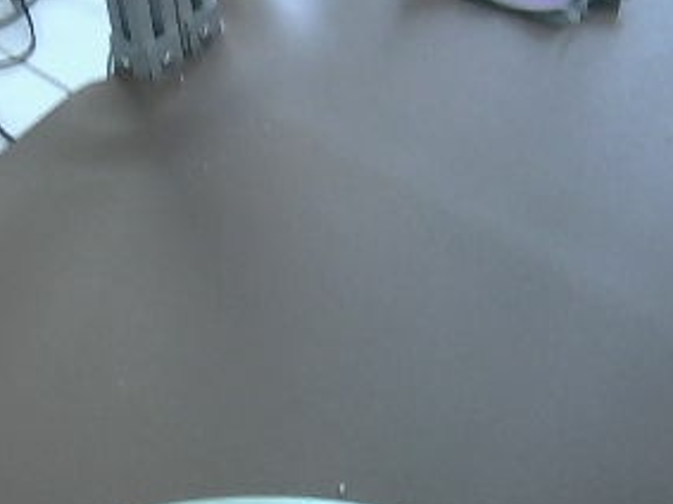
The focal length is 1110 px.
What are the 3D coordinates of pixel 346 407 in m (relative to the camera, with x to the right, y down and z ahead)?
(0.004, 0.072, 0.516)

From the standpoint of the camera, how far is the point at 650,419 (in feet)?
1.668

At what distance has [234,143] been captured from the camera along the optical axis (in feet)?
2.103

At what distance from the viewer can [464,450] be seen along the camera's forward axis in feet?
1.636

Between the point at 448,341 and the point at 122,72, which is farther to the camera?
the point at 122,72

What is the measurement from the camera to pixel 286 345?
541 millimetres

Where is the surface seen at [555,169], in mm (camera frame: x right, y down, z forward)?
(116, -43, 622)

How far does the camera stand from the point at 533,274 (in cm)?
56.9

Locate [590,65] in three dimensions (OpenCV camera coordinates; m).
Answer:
(0.146, -0.108, 0.682)

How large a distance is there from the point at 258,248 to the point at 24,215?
13.5 centimetres

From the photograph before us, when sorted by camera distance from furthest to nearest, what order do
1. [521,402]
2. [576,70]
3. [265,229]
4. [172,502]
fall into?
[576,70] > [265,229] > [521,402] > [172,502]

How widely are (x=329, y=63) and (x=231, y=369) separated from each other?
0.237 meters

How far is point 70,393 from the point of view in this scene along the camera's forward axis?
52.3 cm

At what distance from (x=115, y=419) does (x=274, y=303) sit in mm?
102

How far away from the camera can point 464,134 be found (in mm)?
644

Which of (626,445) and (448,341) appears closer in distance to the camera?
(626,445)

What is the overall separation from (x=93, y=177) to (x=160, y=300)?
0.341 feet

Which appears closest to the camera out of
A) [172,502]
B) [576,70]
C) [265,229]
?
[172,502]

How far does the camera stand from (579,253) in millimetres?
579

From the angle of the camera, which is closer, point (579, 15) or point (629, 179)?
point (629, 179)

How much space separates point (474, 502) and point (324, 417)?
0.078 meters

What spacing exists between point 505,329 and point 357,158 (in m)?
0.142

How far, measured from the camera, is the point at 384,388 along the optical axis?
0.523 m
